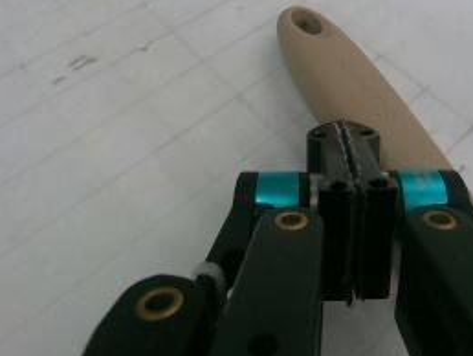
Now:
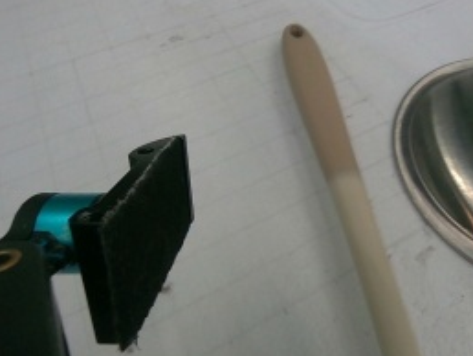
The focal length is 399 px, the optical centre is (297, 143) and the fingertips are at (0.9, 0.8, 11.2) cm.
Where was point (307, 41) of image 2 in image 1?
[333, 38]
